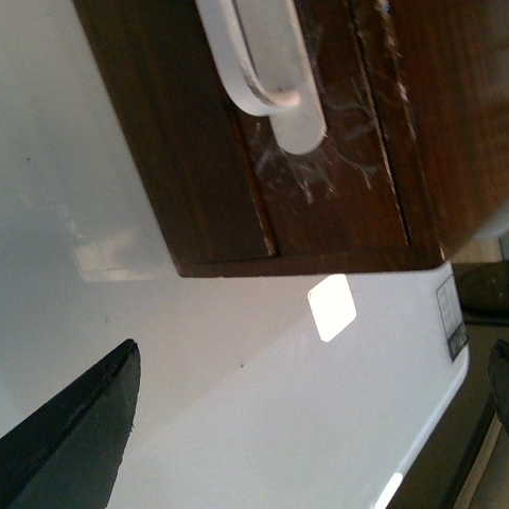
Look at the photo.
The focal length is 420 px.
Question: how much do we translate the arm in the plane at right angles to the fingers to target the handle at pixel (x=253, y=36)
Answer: 1.9 cm to the left and 6.2 cm up to line up with the handle at pixel (x=253, y=36).

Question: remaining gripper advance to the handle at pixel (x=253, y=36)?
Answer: 13.4 cm more.

